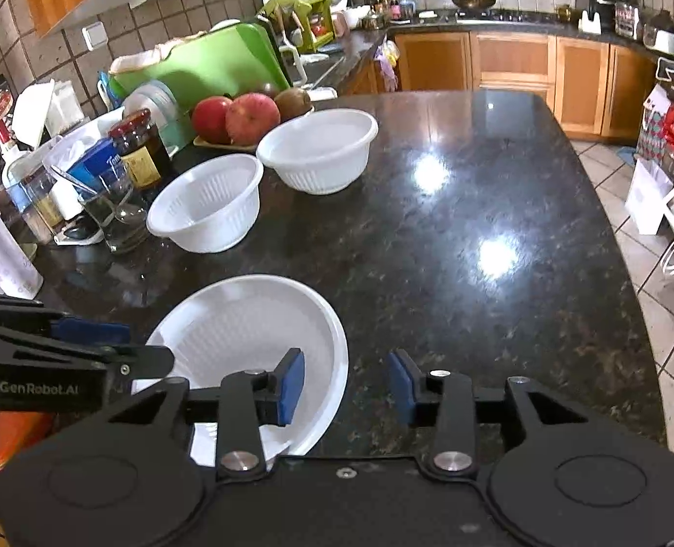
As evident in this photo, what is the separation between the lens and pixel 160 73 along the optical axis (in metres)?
0.59

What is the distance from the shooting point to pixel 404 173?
37.3 centimetres

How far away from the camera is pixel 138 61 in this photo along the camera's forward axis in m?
0.56

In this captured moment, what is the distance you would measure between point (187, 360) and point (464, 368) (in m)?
0.17

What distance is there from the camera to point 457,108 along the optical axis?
47.6cm

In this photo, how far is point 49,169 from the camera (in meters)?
0.39

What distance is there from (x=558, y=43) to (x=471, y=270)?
2382 mm

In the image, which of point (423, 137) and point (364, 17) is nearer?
point (423, 137)

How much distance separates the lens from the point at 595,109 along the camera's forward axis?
186.4 centimetres

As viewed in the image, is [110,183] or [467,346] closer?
[467,346]

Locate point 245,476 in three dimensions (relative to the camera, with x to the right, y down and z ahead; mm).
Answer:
(-15, 34, 53)

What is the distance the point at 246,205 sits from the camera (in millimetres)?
314

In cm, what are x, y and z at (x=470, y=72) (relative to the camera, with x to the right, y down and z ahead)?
(86.9, -132.5, 202.0)

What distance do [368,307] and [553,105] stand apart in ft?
8.33

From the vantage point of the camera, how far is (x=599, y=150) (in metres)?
1.99

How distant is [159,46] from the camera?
0.53 metres

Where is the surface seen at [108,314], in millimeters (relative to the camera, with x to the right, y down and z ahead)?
(-236, 42, 321)

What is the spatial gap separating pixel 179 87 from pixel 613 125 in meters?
2.71

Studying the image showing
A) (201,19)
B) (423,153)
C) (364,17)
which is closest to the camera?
(423,153)

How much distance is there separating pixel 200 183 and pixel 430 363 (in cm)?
30.2

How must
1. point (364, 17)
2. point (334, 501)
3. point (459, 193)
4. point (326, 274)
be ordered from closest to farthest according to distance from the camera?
point (334, 501) → point (326, 274) → point (459, 193) → point (364, 17)

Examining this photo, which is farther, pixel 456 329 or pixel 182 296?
pixel 182 296

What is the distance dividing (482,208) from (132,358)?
29.7 cm
